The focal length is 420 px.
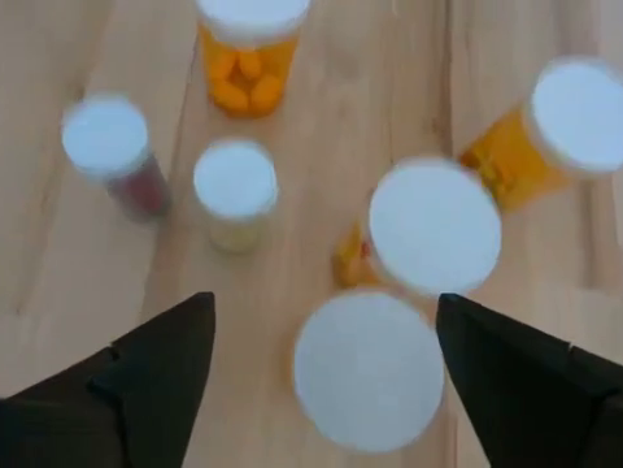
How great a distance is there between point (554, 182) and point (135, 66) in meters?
0.20

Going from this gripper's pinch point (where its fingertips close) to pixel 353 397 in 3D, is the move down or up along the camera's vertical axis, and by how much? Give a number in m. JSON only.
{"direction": "down", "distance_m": 0.028}

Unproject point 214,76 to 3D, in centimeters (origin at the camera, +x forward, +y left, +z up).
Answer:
(18.2, 4.2, 6.9)

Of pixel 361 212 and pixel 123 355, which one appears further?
pixel 361 212

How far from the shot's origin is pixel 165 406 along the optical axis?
72 mm

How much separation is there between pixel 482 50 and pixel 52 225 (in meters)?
0.24

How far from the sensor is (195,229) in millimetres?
189

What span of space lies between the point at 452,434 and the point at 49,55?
10.14 inches

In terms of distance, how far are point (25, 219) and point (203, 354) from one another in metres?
0.13

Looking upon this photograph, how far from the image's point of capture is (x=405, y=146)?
0.22 meters

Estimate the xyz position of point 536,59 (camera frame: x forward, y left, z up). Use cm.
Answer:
(24.9, -13.0, 10.1)

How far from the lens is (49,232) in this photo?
17.7 cm

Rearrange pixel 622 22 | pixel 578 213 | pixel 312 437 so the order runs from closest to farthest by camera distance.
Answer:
pixel 312 437 → pixel 578 213 → pixel 622 22

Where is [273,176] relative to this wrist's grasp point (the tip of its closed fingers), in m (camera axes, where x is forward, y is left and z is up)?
(0.028, 0.018, 0.038)

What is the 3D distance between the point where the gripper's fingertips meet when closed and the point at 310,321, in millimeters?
17

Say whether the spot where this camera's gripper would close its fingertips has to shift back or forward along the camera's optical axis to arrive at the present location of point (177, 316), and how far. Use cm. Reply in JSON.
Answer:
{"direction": "back", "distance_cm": 2.3}

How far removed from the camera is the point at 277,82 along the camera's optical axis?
0.19m

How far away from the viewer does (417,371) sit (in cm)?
12.6

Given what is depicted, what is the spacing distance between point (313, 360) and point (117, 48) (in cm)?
18.1

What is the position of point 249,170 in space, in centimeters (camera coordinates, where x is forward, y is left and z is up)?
(13.6, 2.0, 2.0)

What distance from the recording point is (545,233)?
0.726 feet

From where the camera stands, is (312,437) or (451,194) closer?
(451,194)

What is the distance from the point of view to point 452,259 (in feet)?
0.45

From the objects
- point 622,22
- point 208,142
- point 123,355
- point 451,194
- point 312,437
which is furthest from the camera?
point 622,22

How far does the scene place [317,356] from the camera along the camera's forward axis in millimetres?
121

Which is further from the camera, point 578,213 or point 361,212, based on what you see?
point 578,213

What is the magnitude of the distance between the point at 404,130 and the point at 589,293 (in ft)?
0.41
